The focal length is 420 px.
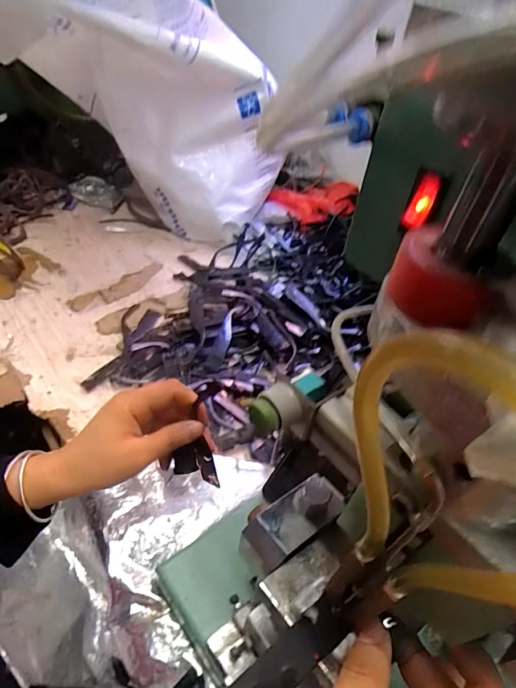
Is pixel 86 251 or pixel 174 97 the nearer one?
pixel 174 97

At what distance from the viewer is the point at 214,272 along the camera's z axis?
0.788 meters

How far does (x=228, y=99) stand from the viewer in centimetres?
74.2

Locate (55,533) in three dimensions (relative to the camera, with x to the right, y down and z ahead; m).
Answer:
(-0.273, 0.257, 0.522)

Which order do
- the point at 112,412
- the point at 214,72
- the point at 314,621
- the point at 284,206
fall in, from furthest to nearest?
the point at 284,206 → the point at 214,72 → the point at 112,412 → the point at 314,621

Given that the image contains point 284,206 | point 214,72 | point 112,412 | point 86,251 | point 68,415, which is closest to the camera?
point 112,412

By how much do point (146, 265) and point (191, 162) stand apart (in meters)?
0.204

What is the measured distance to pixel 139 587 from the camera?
15.09 inches

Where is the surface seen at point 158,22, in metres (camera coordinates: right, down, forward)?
(-0.155, -0.481, 0.686)

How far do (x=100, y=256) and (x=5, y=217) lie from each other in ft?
0.638

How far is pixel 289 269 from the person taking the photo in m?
0.808

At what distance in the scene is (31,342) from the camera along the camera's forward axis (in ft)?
2.016

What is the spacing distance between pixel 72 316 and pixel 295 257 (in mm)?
422

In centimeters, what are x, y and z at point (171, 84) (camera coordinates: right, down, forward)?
(-14.0, -40.1, 70.0)

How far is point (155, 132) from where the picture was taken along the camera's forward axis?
76.2 centimetres

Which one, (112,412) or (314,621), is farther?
(112,412)

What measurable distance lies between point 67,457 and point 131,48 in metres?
0.602

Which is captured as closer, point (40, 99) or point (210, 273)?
point (210, 273)

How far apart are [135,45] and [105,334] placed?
0.416m

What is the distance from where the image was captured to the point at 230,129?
30.52 inches

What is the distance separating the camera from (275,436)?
51.7 cm

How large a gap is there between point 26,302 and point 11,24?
36.3 cm

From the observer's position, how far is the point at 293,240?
892 millimetres
